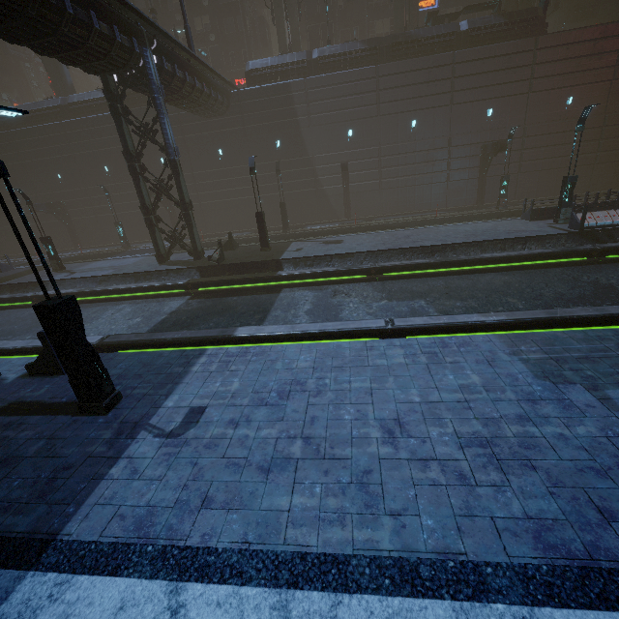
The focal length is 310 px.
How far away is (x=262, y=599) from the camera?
10.7 feet

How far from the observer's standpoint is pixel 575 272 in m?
13.5

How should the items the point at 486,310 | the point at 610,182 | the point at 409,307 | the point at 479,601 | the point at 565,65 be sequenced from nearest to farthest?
the point at 479,601, the point at 486,310, the point at 409,307, the point at 565,65, the point at 610,182

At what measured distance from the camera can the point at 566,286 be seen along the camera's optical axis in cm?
1224

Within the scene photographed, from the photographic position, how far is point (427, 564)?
3385 millimetres

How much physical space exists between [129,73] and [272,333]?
57.8 feet

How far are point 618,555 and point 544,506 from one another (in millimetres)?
679

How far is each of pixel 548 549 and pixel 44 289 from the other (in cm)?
840

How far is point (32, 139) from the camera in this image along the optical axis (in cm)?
3083

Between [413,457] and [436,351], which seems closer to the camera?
[413,457]

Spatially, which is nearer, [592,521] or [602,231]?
[592,521]

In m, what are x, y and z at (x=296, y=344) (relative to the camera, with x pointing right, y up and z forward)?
(-0.35, -0.94, 8.26)

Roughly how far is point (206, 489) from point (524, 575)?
13.0 feet

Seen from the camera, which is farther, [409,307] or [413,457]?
[409,307]

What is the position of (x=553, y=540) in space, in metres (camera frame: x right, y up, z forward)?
(2.72, -2.57, 3.45)

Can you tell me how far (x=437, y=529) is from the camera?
3693mm

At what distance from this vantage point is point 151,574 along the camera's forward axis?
11.9 ft

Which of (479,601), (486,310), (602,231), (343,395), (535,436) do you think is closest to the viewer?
(479,601)

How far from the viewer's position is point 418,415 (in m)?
5.41

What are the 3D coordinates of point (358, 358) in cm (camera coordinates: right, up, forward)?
(115, -115, 730)

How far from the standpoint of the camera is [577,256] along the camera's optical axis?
566 inches

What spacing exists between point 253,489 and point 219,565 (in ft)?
3.16

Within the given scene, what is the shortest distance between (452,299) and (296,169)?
73.1 ft
